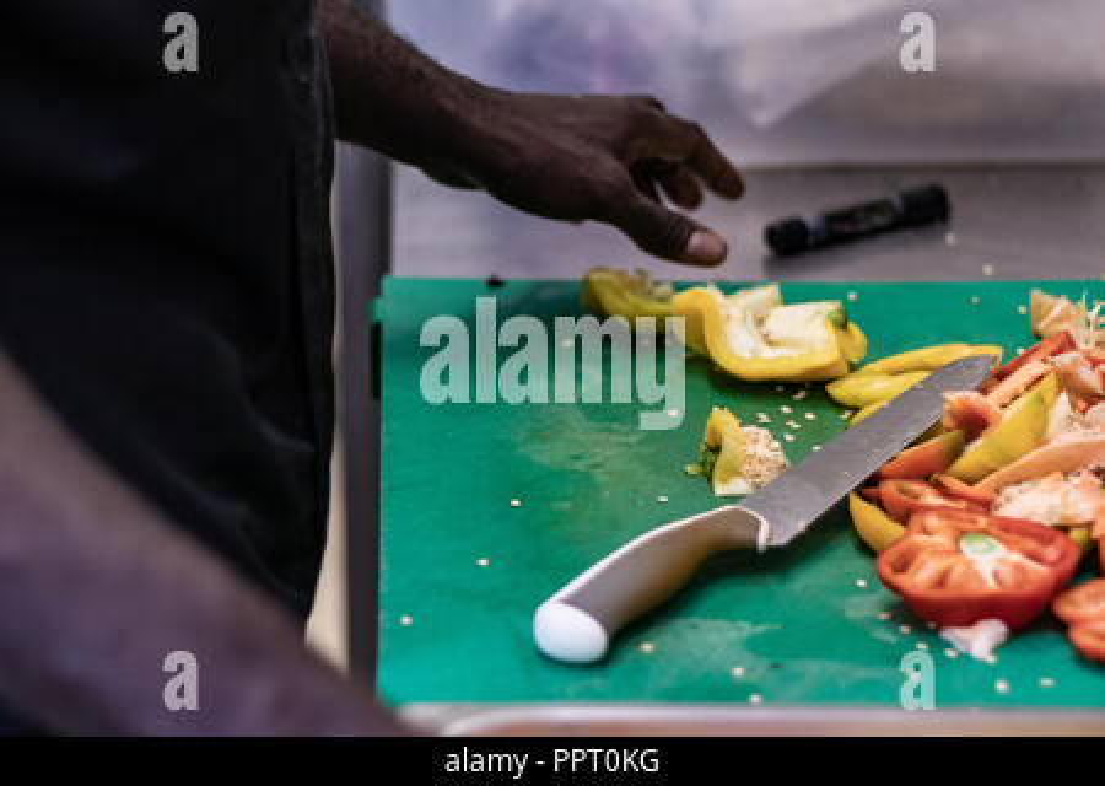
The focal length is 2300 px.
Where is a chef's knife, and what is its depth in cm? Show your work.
Pixel: (740, 524)
Edges: (538, 647), (990, 367)
Size in pixels = √((990 − 538)² + (647 − 367)²) = 532 px
Physical size ≈ 25.5 cm
Depth = focal length × physical size ÷ size in pixels = 2300 × 25.5 ÷ 532 = 110.2 cm
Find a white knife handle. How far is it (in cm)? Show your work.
Pixel: (637, 583)
Edges: (538, 644), (750, 512)
Size in pixels = √((750 − 538)² + (644 − 512)²) = 250 px
Physical size ≈ 11.5 cm
Depth = focal length × physical size ÷ size in pixels = 2300 × 11.5 ÷ 250 = 105.8 cm
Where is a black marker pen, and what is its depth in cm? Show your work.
Pixel: (858, 219)
Edges: (767, 241), (946, 200)
Size in pixels = √((946 − 767)² + (241 − 200)²) = 184 px
Physical size ≈ 12.7 cm
Depth = focal length × physical size ÷ size in pixels = 2300 × 12.7 ÷ 184 = 158.8 cm
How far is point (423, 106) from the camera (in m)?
1.389
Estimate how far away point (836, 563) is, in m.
1.140
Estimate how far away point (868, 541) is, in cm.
114.5
